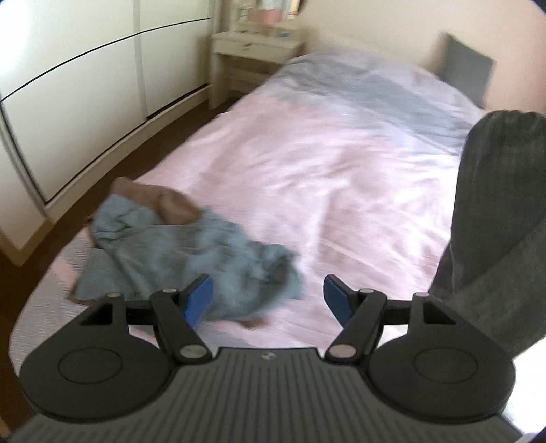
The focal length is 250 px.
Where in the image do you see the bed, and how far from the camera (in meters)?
[341, 164], 0.730 meters

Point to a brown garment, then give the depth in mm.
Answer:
(160,201), 509 mm

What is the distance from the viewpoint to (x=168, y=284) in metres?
0.375

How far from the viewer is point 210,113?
1839 millimetres

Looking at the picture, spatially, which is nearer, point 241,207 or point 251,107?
point 241,207

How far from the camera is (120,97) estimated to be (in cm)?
117.7

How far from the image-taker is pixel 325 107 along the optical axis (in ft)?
3.130

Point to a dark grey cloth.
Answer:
(495, 222)

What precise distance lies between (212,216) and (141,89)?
51.99 inches

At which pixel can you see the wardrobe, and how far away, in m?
[85,102], 0.968 m

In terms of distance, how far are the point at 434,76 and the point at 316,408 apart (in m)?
1.835

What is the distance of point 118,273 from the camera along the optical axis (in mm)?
380

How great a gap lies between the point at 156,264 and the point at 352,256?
392 millimetres

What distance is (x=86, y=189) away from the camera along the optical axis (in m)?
1.215

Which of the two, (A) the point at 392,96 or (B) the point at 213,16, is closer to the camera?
(A) the point at 392,96

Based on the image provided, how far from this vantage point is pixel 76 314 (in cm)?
33.8

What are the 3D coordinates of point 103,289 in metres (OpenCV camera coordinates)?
(-0.282, 0.117, 0.363)

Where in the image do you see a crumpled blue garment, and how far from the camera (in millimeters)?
(177,252), 410 millimeters

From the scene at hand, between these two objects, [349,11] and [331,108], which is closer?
[331,108]

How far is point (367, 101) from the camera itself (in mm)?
1073

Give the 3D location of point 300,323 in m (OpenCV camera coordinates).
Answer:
(0.058, 0.180, 0.421)

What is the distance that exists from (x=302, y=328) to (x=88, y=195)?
140.4cm
